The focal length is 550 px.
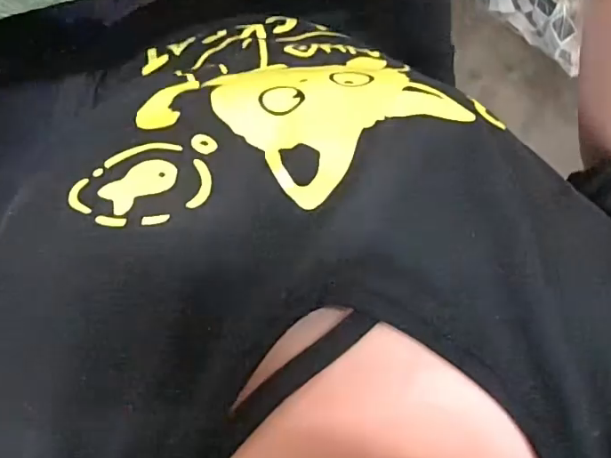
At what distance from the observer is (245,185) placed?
22.6 cm

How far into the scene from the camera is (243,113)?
0.25 metres

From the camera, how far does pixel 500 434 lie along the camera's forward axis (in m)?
0.17

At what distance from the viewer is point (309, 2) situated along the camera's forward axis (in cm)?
51.4

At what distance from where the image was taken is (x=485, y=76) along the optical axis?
1.25 meters

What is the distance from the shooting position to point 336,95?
0.25 metres
